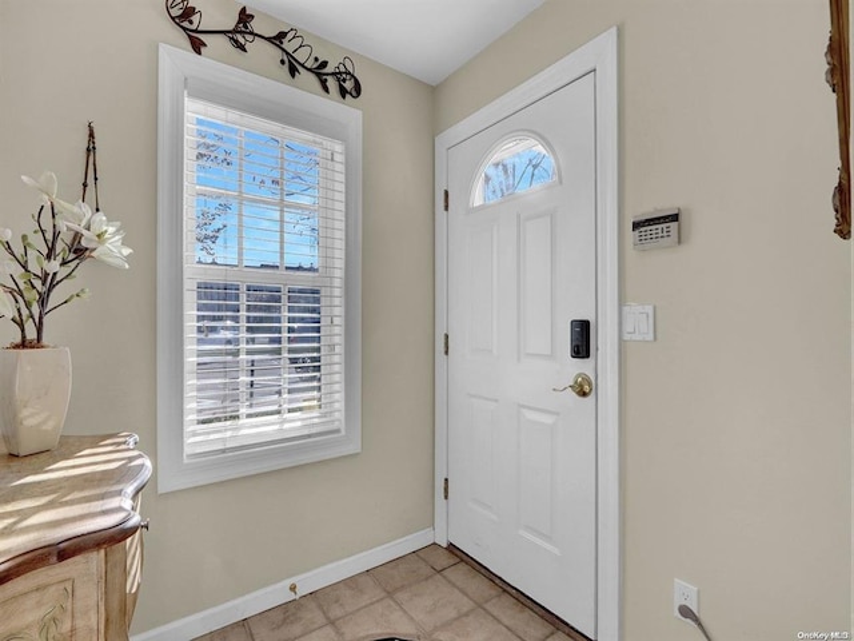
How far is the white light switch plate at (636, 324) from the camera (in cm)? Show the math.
Endpoints: (638, 304), (638, 341)
Physical size ≈ 12.7 cm
Size in the image = 341 - 304 = 37 px
Focal length ≈ 430 px
Depth = focal length · physical size / size in the image = 430 · 12.7 / 37 = 147.6 cm
